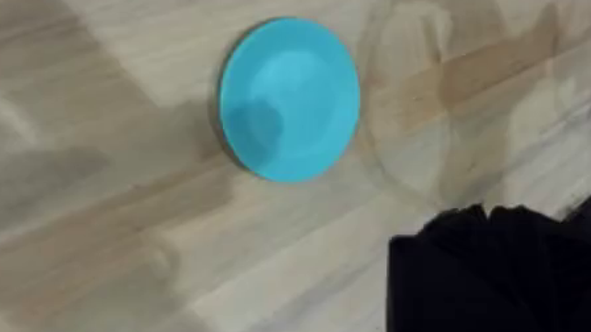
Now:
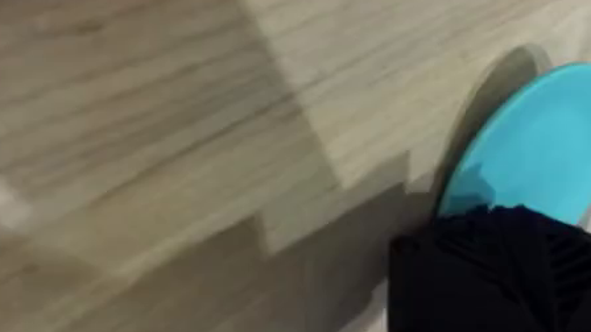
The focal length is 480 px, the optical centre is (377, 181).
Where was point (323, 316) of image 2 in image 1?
[130, 156]
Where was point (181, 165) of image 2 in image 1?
[3, 46]
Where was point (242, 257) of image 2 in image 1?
[51, 99]
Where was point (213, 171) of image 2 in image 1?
[22, 51]
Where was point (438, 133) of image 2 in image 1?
[201, 58]
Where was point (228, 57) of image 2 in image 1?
[19, 2]
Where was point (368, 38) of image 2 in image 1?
out of view
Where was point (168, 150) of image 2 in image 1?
out of view
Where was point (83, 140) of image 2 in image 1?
out of view
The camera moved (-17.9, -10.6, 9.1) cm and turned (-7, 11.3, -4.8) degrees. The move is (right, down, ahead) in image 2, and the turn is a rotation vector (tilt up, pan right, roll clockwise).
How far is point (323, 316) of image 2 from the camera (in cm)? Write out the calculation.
In image 1: (130, 156)
Lens distortion: small
Without the rotation = (130, 156) rotated by (7, -11.3, 4.8) degrees = (-5, 60)
Parallax in x = -5 - 323 = -328 px
Pixels from centre = -5 - 377 = -382 px
Depth = (focal length * move right - pixels from centre * move ahead) / parallax = (480 * (-17.9) - (-382) * 9.1) / (-328) = (-8592 - (-3476.2)) / (-328) = -5115.8 / (-328) = 15.6 cm
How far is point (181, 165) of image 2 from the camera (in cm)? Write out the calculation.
In image 1: (3, 46)
Lens distortion: small
Without the rotation = (3, 46) rotated by (7, -11.3, 4.8) degrees = (-188, -102)
Parallax in x = -188 - 181 = -369 px
Pixels from centre = -188 - 377 = -565 px
Depth = (focal length * move right - pixels from centre * move ahead) / parallax = (480 * (-17.9) - (-565) * 9.1) / (-369) = (-8592 - (-5141.5)) / (-369) = -3450.5 / (-369) = 9.4 cm
